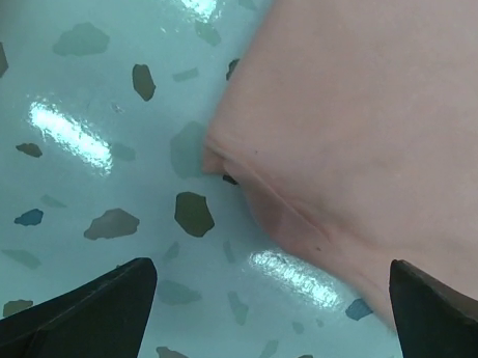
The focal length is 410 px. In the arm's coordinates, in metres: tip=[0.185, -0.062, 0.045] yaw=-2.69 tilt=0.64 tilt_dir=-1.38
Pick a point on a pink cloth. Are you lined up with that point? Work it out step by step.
Pink cloth: at (418, 110)
Going straight down, the gripper lands at: (257, 240)
Gap right in the image ≈ 0.074 m
Gap up in the image ≈ 0.059 m
Image right, in the arm's axes = (cos(yaw), sin(yaw)) = (cos(-2.69), sin(-2.69)) = (-0.900, -0.436)
Image up, in the arm's axes = (-sin(yaw), cos(yaw)) = (0.436, -0.900)
Move = gap right × image right + gap up × image up = 0.074 × (-0.900, -0.436) + 0.059 × (0.436, -0.900) = (-0.041, -0.085) m
Target = tip + move = (0.185, -0.062) + (-0.041, -0.085) = (0.144, -0.147) m
Distance to move = √((-0.041)² + (-0.085)²) = 0.094 m
Lined up (within 0.02 m)? 0.094 ≥ 0.02, so no
